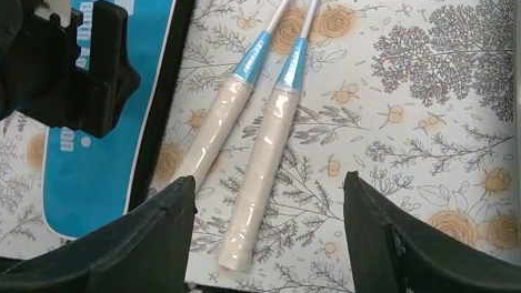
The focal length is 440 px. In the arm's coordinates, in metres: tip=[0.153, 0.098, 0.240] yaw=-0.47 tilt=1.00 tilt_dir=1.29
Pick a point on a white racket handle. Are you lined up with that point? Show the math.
White racket handle: at (236, 249)
Spot straight below the gripper: (347, 180)
Error right in the picture ≈ -0.090 m
Error up in the picture ≈ -0.057 m
Picture right, in the arm's axes = (cos(yaw), sin(yaw)) = (cos(-0.47), sin(-0.47)) = (0.892, -0.453)
Picture up, in the arm's axes = (-sin(yaw), cos(yaw)) = (0.453, 0.892)
Move = error right × picture right + error up × picture up = -0.090 × (0.892, -0.453) + (-0.057) × (0.453, 0.892) = (-0.106, -0.010) m
New position = tip + move = (0.153, 0.098) + (-0.106, -0.010) = (0.047, 0.088) m
Distance to move = √((-0.106)² + (-0.010)²) = 0.106 m
Lined up (within 0.02 m)? 0.106 ≥ 0.02, so no
